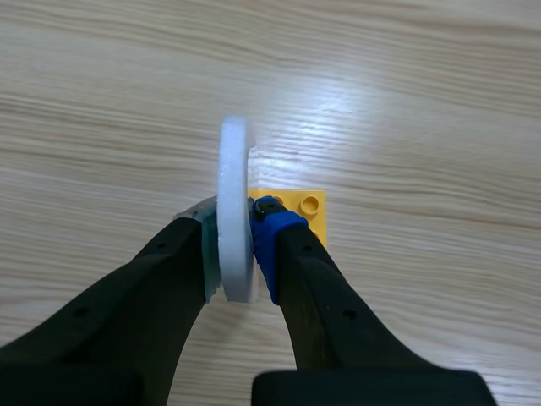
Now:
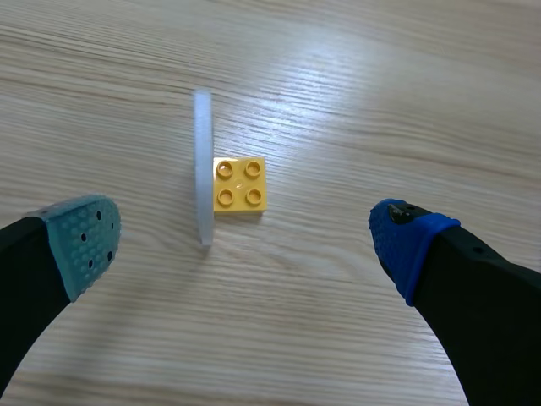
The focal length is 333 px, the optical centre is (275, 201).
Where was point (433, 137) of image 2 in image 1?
[464, 192]
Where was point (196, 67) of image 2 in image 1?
[208, 128]
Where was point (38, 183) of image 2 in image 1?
[39, 262]
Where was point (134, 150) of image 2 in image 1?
[143, 222]
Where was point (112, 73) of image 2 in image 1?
[119, 139]
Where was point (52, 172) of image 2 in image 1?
[54, 249]
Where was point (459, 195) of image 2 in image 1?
[499, 256]
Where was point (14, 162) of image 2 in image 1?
[14, 239]
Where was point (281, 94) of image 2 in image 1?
[298, 153]
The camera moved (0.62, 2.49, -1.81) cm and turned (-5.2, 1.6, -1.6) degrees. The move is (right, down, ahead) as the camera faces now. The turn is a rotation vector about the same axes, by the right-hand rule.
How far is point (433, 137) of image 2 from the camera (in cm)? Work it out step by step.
In image 1: (464, 192)
Lens distortion: small
Without the rotation = (464, 192) rotated by (5.2, -1.6, 1.6) degrees = (454, 167)
Disparity in y = 167 - 137 = 30 px
Pixels from centre = 167 - 201 = -34 px
Depth = (focal length * move down - pixels from centre * move ahead) / disparity = (333 * 2.49 - (-34) * (-1.81)) / 30 = (829.17 - 61.54) / 30 = 767.63 / 30 = 25.6 cm
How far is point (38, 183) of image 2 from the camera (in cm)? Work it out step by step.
In image 1: (39, 262)
Lens distortion: small
Without the rotation = (39, 262) rotated by (5.2, -1.6, 1.6) degrees = (26, 225)
Disparity in y = 225 - 183 = 42 px
Pixels from centre = 225 - 201 = 24 px
Depth = (focal length * move down - pixels from centre * move ahead) / disparity = (333 * 2.49 - 24 * (-1.81)) / 42 = (829.17 - (-43.44)) / 42 = 872.61 / 42 = 20.8 cm
